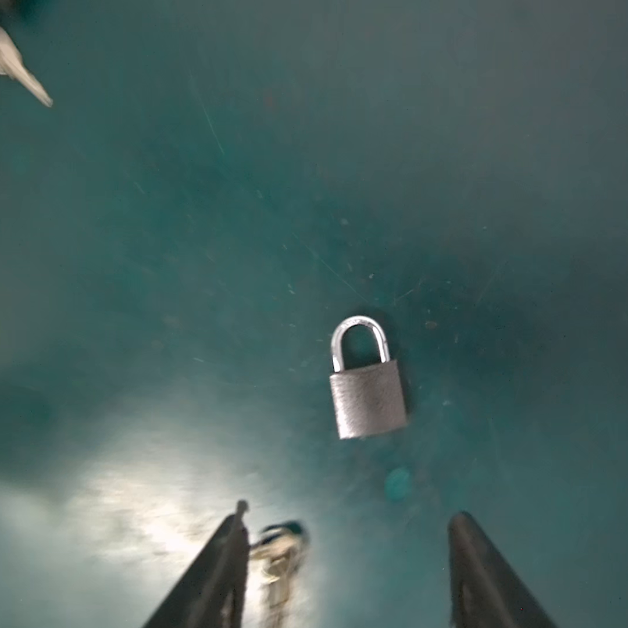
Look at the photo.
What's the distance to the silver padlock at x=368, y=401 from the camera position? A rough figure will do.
18cm.
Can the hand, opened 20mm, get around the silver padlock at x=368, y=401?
No.
